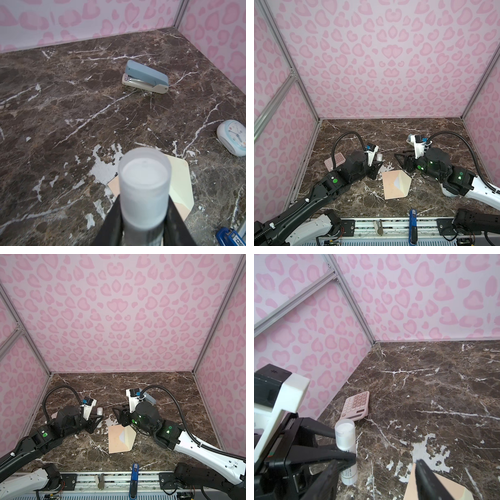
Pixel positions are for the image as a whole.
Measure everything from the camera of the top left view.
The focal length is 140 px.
Relative to the gripper, how far over to the left or right is the white clock at column 235, row 137? Tell me briefly.

Close to 272 millimetres to the right.

What's the along-axis gap between the gripper tips and the white clock at column 235, row 137? Tell me briefly.

Looks like 271 millimetres.

Which direction, left or right, aligns the end effector with the blue stapler at column 146, row 77? Tell me briefly.

Hmm, right.

Robot self-check: advance 860 millimetres in gripper direction; still short of the blue stapler at column 146, row 77?

nope

